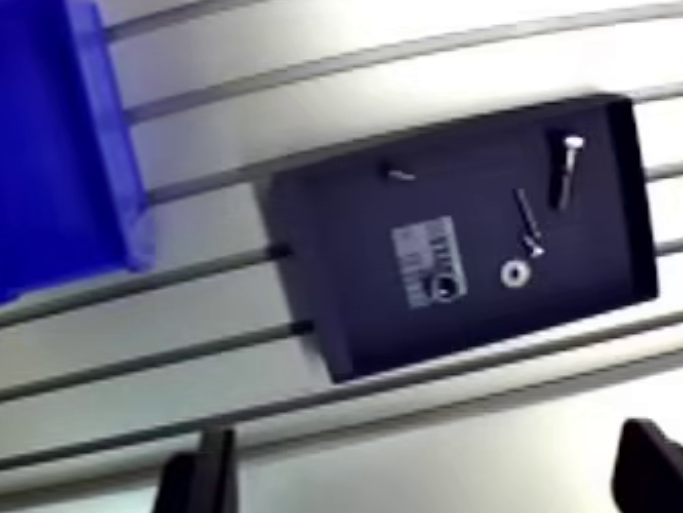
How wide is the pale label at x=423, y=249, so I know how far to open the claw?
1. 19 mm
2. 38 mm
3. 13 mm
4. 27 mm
2.
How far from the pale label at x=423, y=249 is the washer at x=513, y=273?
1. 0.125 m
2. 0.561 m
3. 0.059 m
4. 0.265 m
3.
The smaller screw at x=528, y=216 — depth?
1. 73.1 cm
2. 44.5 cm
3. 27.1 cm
2.
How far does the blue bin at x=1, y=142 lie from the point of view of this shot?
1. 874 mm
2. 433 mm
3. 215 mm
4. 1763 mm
2.
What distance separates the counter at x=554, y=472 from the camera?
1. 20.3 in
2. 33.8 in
1.
